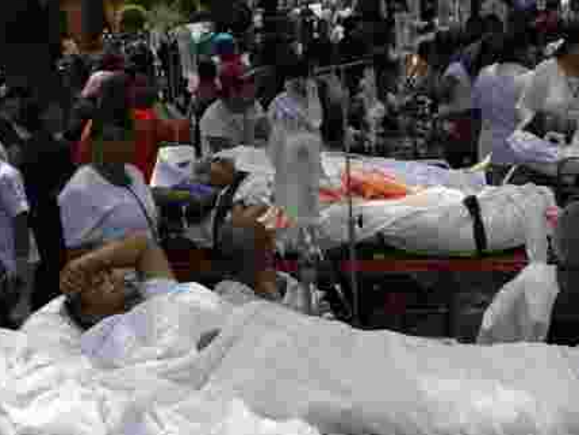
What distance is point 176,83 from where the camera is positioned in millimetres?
15014

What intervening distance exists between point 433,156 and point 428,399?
6.86 metres

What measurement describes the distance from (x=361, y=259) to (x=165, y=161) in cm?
165

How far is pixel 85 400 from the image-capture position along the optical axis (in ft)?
10.8

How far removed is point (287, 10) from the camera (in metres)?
27.7

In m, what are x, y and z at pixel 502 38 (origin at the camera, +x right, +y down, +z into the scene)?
(1.84, -1.54, 8.75)

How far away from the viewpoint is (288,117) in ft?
17.9

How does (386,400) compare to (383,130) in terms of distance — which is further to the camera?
(383,130)

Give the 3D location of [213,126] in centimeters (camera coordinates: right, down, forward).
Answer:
(-63, -74, 825)

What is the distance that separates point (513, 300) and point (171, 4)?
2978 cm

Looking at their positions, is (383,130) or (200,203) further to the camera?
(383,130)

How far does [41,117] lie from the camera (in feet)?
25.4

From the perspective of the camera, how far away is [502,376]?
12.1ft

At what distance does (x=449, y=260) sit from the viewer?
5.54m

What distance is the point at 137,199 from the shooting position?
193 inches

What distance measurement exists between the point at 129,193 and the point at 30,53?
524 centimetres

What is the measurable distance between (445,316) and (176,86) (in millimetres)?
9470

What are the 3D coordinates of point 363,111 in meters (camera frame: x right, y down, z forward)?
(0.70, -1.00, 9.62)

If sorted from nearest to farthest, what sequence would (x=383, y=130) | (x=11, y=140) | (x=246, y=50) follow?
(x=11, y=140) < (x=383, y=130) < (x=246, y=50)

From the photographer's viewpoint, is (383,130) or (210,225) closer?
(210,225)

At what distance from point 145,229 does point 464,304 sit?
3017 millimetres

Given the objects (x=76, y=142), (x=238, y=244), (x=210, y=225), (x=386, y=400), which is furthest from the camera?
(x=76, y=142)

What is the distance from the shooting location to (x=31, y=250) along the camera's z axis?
21.8 ft
